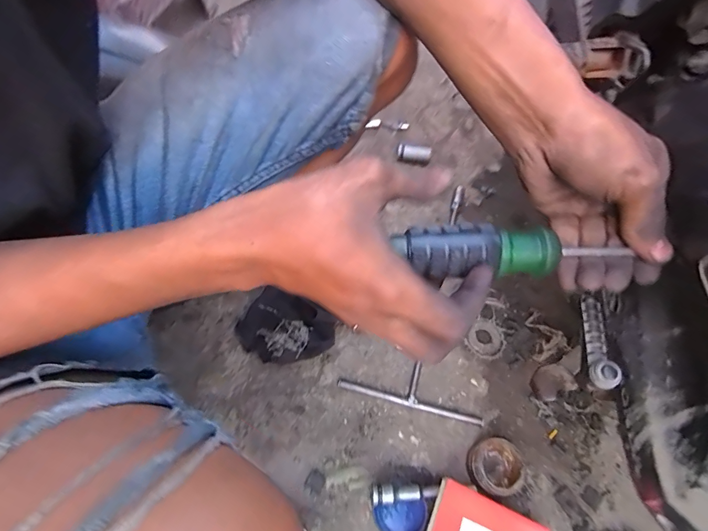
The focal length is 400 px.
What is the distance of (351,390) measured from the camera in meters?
0.528

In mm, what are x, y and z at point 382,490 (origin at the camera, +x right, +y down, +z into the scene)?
(32, 257, 453)

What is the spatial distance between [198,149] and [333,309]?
8.28 inches

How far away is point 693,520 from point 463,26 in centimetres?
34.1

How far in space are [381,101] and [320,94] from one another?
0.061 metres

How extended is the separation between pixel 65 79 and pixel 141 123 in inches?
3.60

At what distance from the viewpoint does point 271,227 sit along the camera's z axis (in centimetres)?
19.5

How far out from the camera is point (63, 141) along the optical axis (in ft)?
0.888

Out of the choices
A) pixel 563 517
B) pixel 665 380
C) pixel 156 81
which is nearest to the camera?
pixel 665 380

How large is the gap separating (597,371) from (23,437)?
0.332 metres

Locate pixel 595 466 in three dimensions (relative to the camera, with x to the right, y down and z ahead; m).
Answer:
(0.300, 0.250, 0.493)

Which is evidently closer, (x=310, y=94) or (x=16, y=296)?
(x=16, y=296)

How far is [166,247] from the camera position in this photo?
0.199 m

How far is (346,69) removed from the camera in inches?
11.38

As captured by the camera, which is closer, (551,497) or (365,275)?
(365,275)

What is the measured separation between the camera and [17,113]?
0.809 ft

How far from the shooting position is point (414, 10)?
0.254 meters

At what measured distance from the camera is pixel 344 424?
0.519 meters

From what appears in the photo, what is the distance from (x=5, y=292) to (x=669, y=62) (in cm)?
53.5

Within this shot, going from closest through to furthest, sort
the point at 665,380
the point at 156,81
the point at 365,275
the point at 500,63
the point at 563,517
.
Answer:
the point at 365,275
the point at 500,63
the point at 665,380
the point at 156,81
the point at 563,517

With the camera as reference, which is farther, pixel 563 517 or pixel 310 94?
pixel 563 517

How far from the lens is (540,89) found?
0.231 m

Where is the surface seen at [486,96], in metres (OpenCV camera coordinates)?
(0.084, -0.108, 0.254)
